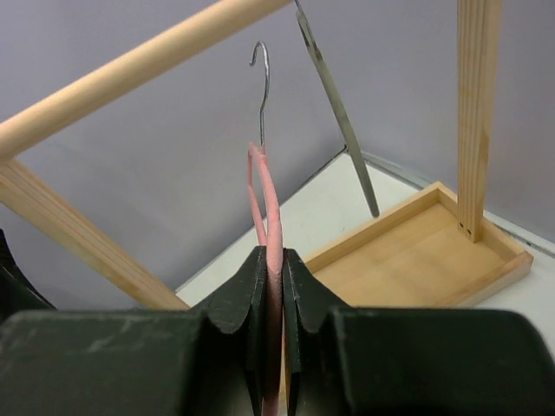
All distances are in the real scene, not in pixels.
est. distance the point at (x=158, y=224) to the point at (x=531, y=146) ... 73.9cm
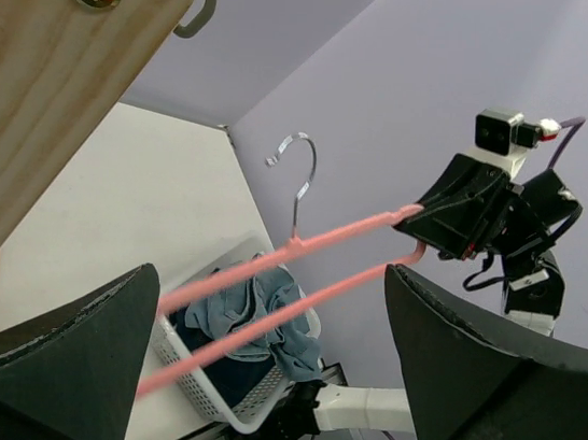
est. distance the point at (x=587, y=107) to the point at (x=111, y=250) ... 89.3cm
